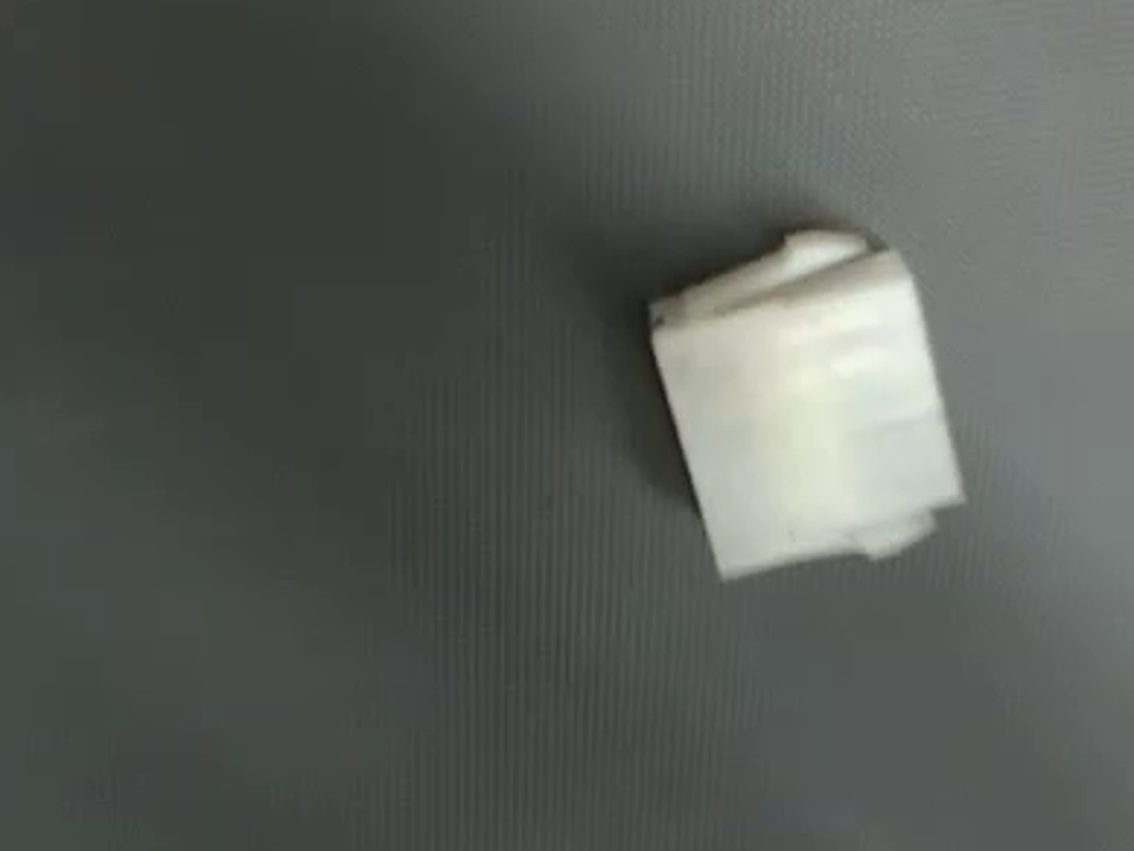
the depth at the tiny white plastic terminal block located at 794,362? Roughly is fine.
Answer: about 17cm
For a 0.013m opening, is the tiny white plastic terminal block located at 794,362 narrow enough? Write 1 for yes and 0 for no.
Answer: 0
